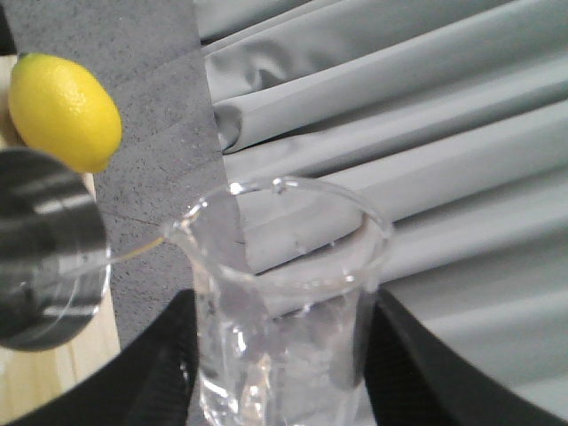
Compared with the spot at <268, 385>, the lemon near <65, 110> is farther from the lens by 7.4in.
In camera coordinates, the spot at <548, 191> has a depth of 22.3in.
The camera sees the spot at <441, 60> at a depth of 24.5in.
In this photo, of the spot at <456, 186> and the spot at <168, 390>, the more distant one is the spot at <456, 186>.
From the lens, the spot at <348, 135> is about 25.4in away.
